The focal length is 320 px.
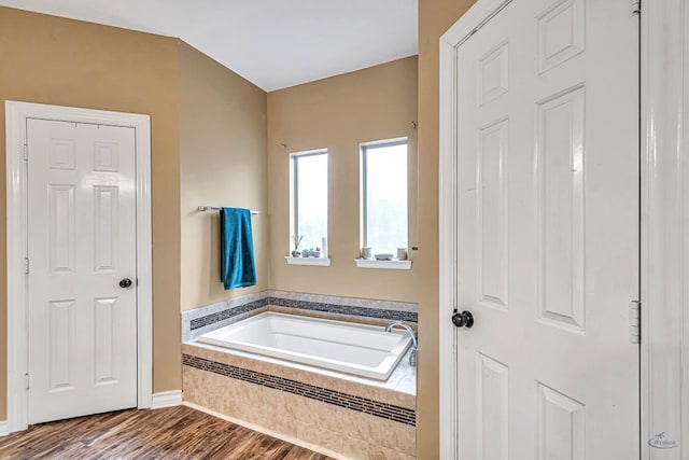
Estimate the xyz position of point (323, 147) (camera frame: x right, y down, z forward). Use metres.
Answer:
(-0.19, -0.76, 2.99)

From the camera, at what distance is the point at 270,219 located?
10.7 ft

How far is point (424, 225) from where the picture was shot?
4.80ft

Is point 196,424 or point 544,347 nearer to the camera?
point 544,347

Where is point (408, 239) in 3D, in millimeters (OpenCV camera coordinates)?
(529, 80, 2678)

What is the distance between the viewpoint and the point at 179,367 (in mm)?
2371

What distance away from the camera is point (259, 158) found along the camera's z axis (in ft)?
10.4

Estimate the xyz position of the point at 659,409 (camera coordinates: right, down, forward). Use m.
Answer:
(0.64, 0.37, 0.66)

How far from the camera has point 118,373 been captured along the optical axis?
223 centimetres

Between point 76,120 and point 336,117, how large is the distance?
188 cm

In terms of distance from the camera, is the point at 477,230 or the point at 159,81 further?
the point at 159,81

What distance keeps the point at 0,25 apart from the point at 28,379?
2.20 metres

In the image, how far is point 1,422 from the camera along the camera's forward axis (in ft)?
6.46

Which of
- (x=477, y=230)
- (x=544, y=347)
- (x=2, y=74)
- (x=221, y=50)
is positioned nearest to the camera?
(x=544, y=347)

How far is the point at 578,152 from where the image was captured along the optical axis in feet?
2.71

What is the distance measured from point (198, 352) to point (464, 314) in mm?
1926

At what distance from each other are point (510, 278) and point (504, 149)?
1.38 feet

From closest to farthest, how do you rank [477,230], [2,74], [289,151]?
[477,230] < [2,74] < [289,151]

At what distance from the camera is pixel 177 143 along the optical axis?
2373 mm

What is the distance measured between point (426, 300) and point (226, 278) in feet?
5.97

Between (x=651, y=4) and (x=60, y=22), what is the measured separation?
9.87 feet

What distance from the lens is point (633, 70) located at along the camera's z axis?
2.30ft

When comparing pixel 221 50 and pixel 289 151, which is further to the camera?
pixel 289 151
